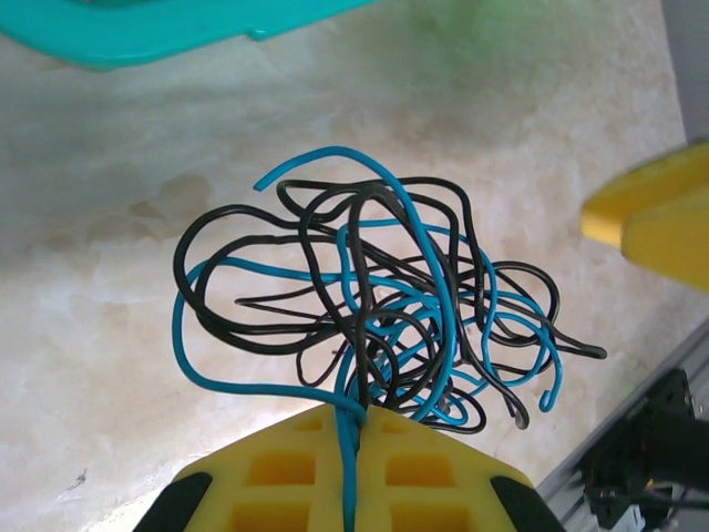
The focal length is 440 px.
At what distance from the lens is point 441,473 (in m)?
0.070

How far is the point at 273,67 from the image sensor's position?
0.238 meters

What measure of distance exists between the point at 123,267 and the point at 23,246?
1.49 inches

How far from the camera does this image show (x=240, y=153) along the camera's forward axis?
0.227m

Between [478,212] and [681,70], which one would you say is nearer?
[478,212]

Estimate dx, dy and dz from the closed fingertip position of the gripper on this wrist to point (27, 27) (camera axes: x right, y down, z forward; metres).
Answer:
(-0.071, -0.087, 0.000)

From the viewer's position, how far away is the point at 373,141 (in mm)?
273

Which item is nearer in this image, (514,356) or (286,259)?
(286,259)

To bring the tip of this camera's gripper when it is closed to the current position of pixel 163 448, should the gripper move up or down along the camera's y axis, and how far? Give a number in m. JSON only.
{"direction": "down", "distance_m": 0.049}

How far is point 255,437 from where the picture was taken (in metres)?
0.077

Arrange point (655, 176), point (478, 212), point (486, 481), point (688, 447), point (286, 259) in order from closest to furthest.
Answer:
point (486, 481), point (655, 176), point (286, 259), point (478, 212), point (688, 447)

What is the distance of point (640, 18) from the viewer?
46.9 cm

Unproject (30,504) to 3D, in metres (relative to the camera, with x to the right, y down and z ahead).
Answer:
(-0.128, 0.095, 0.175)

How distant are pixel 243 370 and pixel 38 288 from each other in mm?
97

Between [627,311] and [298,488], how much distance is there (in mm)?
463

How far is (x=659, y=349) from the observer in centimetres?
45.9

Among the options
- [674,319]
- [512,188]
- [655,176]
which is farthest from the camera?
[674,319]

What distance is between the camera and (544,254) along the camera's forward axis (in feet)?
1.180

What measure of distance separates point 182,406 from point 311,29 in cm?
21.8

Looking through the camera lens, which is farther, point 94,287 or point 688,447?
point 688,447

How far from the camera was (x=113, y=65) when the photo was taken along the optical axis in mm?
105

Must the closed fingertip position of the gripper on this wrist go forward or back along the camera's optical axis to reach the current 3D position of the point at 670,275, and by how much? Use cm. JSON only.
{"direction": "forward", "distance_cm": 4.3}

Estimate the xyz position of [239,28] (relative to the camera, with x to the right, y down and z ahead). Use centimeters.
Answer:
(-3.0, -6.7, 12.1)

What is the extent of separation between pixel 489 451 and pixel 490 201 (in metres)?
0.184

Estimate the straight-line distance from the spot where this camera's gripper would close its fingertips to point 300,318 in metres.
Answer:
0.150

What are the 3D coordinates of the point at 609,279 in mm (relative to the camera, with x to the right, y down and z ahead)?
(250, 10, 412)

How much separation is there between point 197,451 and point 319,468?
0.551 feet
